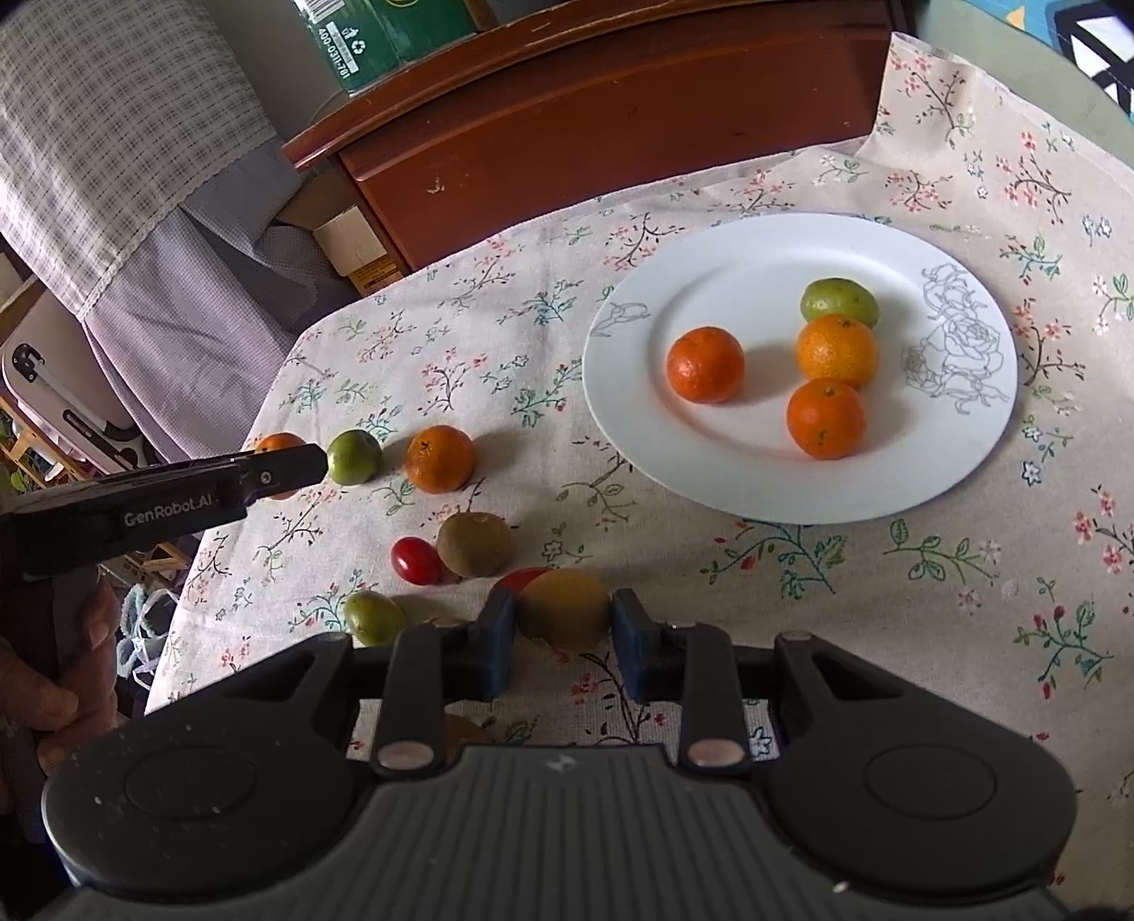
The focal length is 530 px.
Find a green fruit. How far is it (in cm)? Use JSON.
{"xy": [828, 295], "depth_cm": 19.7}
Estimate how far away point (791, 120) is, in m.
0.289
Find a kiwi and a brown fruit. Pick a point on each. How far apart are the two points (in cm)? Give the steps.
Kiwi: at (474, 542), depth ≈ 20.1 cm
Brown fruit: at (565, 606), depth ≈ 13.8 cm
Difference in the image plane ≈ 3.5 cm
Depth difference = 20.1 - 13.8 = 6.3 cm
Total distance = √(difference in the image plane² + depth difference²) = √(3.5² + 6.3²) = 7.2 cm
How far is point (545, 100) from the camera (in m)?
0.298
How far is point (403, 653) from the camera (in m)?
0.083
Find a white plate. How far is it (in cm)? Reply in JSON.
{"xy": [939, 397], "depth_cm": 17.0}
